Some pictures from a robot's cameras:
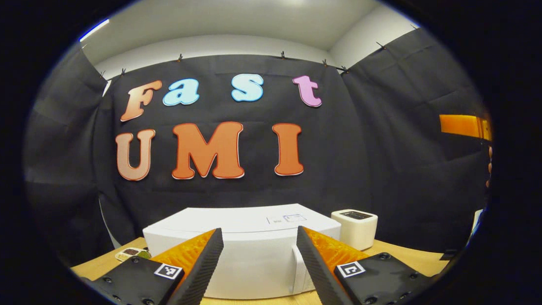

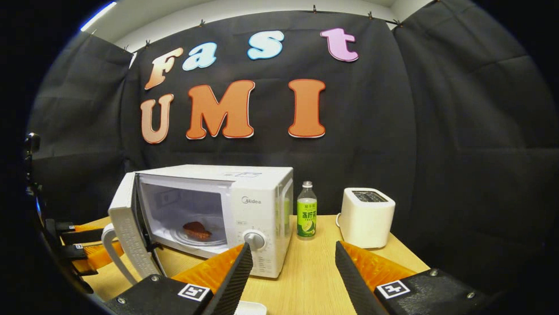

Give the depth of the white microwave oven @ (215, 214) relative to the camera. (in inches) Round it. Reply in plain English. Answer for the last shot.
The z-distance from the camera to the white microwave oven @ (215, 214) is 25 inches.

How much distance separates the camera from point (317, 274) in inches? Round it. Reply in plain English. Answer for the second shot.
From the look of it, point (317, 274) is 13 inches from the camera.

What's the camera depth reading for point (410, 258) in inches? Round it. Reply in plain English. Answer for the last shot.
Measured from the camera, point (410, 258) is 12 inches away.

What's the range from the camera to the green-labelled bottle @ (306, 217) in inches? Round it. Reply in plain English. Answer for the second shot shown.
The z-distance from the camera to the green-labelled bottle @ (306, 217) is 20 inches.

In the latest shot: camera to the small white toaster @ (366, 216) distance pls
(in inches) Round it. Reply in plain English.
The picture puts the small white toaster @ (366, 216) at a depth of 16 inches.

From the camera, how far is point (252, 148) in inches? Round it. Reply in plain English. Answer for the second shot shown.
The scene depth at point (252, 148) is 31 inches.

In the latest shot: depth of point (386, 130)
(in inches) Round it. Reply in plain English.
The camera's distance to point (386, 130) comes out to 28 inches.

